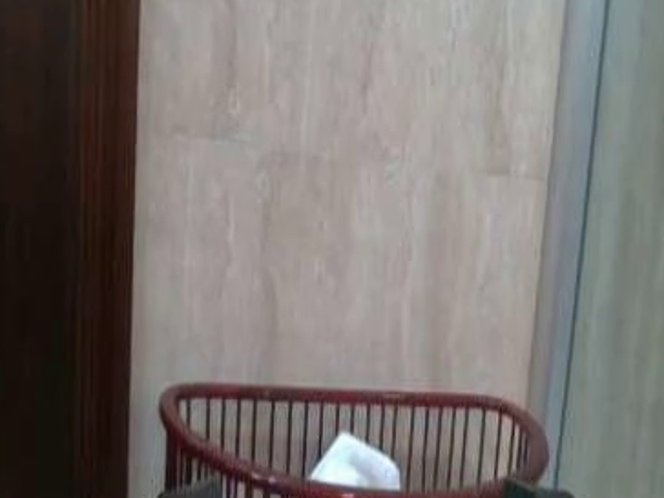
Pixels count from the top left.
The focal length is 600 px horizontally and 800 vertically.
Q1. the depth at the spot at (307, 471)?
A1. It's roughly 672 mm from the lens.

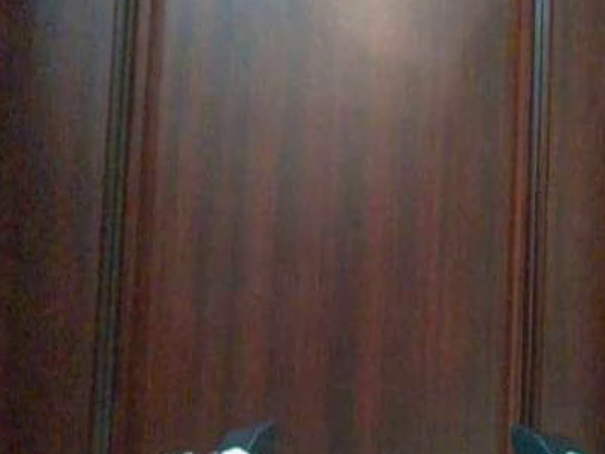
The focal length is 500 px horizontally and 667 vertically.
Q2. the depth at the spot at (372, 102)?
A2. It's roughly 518 mm from the lens.

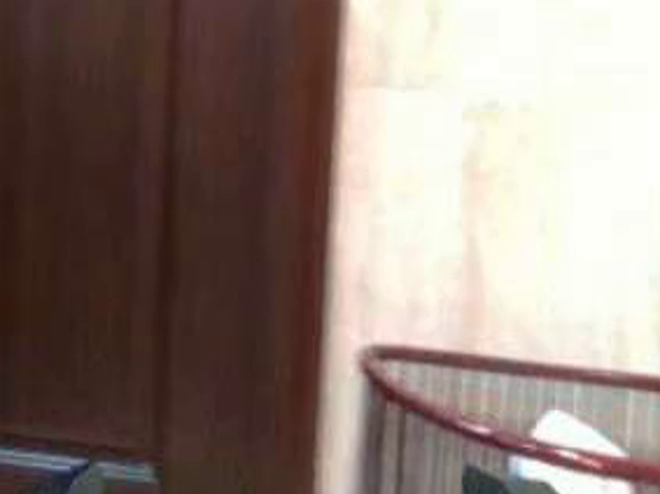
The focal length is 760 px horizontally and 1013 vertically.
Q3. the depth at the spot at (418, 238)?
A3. It's roughly 806 mm from the lens.

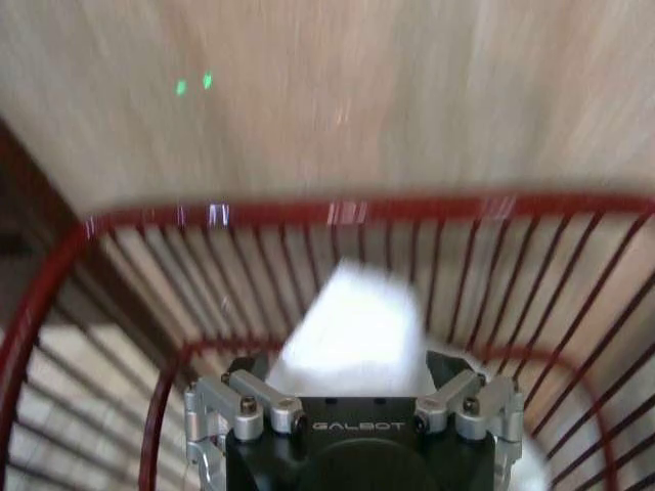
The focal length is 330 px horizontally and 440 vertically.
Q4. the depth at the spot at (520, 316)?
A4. It's roughly 294 mm from the lens.

